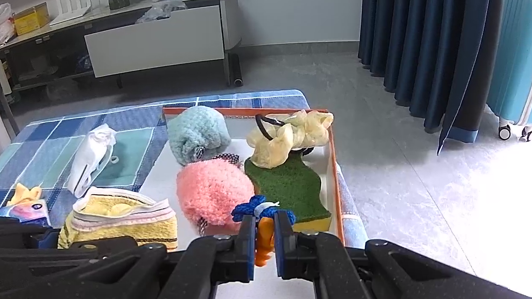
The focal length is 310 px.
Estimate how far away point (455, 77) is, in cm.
86.4
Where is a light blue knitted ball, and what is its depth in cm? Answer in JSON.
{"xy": [200, 125], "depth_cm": 35.1}
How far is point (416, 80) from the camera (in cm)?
112.1
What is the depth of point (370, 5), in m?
1.387
